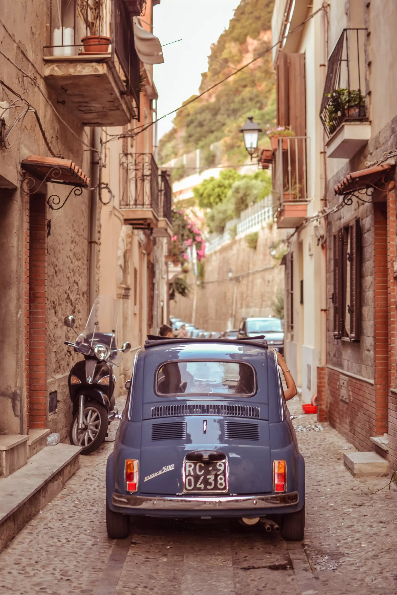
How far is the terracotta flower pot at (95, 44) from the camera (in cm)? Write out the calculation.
Endpoints: (81, 41), (110, 40)
Real size ~ 38.5 cm
Size in pixels = sqrt((110 - 81)**2 + (41 - 40)**2) = 29 px
Focal length ~ 750 px
Depth = focal length * real size / size in pixels = 750 * 38.5 / 29 = 995.7 cm
